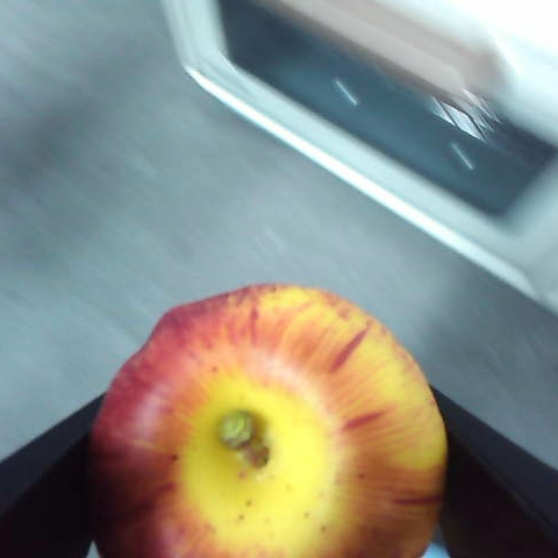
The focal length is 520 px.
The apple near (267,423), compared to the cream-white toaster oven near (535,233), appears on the left side in the image.
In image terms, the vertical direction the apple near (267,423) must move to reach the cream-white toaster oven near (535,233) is up.
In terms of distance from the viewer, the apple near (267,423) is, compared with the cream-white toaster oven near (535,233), closer.
